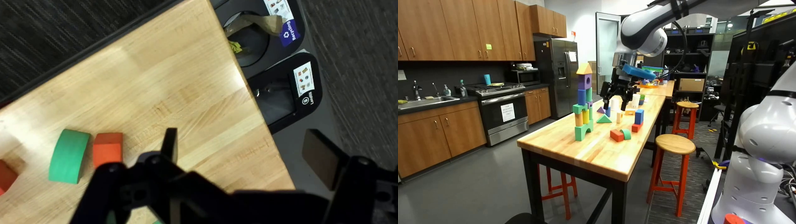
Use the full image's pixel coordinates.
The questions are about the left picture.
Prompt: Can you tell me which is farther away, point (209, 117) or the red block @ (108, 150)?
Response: point (209, 117)

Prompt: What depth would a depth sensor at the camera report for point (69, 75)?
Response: around 12.2 inches

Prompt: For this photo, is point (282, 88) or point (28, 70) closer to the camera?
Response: point (282, 88)

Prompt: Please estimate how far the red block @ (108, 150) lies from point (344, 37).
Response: around 70.5 inches

